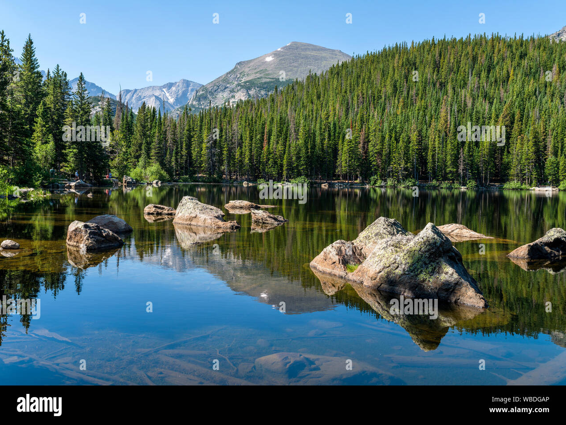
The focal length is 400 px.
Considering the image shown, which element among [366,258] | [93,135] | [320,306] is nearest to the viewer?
[320,306]

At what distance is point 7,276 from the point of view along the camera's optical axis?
14.3 metres

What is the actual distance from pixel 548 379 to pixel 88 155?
79129 mm

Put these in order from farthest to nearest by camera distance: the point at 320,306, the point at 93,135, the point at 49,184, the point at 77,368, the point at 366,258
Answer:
the point at 93,135
the point at 49,184
the point at 366,258
the point at 320,306
the point at 77,368

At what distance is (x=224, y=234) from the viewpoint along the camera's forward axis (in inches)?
1015

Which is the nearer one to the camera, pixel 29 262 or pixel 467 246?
pixel 29 262

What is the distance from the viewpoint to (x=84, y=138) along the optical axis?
73.5m

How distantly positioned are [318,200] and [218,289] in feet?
139

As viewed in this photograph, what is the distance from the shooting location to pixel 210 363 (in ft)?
27.3

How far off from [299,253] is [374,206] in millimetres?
28971

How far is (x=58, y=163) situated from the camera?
76317mm

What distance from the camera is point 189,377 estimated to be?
7820 mm

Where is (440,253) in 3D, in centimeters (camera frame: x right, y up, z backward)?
(528, -139, -1344)

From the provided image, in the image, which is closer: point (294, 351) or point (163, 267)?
point (294, 351)

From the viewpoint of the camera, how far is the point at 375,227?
18.2 meters

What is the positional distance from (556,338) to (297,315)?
659 centimetres

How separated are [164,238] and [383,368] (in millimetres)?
17723

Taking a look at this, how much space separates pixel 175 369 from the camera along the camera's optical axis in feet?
26.5

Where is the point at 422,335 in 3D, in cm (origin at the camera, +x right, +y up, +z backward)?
(353, -310, -1011)

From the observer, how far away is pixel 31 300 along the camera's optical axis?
39.2 feet

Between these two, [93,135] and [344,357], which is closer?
[344,357]

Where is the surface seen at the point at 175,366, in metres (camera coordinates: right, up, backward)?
(-2.19, -3.14, -8.18)
